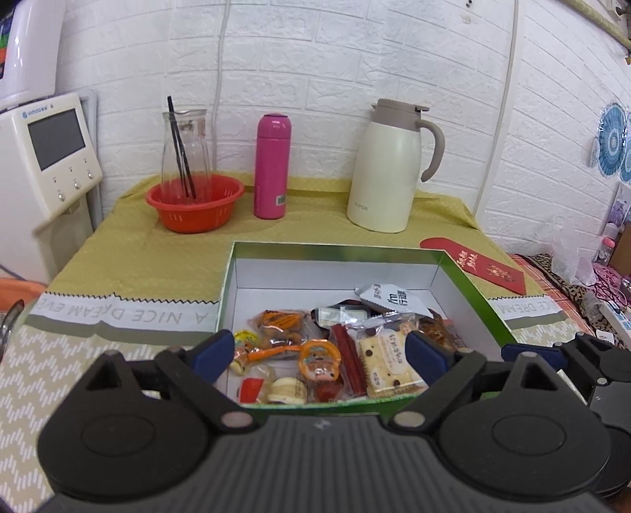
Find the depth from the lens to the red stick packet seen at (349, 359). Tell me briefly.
253 mm, roughly.
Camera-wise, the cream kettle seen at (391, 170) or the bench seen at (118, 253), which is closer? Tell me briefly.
Should be the bench.
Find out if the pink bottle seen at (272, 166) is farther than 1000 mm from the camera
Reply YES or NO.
NO
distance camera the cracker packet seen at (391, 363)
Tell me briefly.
The cracker packet seen at (391, 363) sits about 239 mm away.
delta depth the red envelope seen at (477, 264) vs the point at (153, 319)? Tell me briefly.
My estimate is 216 mm.
